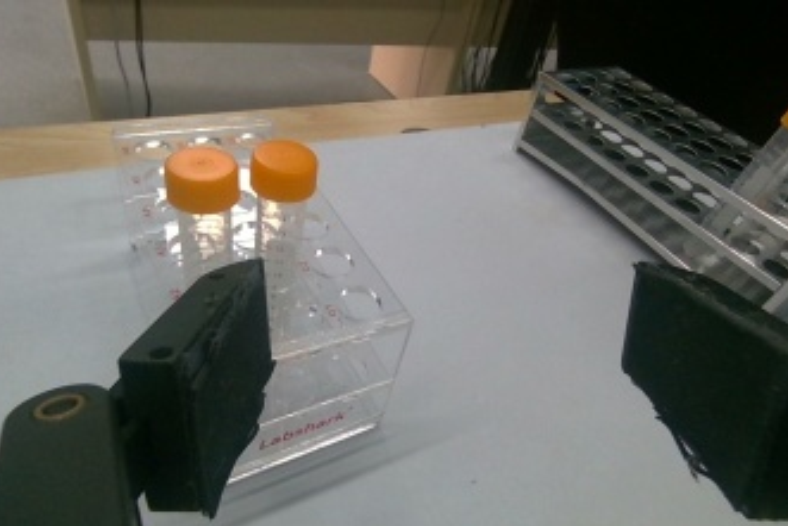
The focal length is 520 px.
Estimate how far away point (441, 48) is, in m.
1.78
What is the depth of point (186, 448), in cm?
6.8
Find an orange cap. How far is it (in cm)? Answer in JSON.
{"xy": [201, 167], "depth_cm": 14.8}
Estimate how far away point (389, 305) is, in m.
0.19
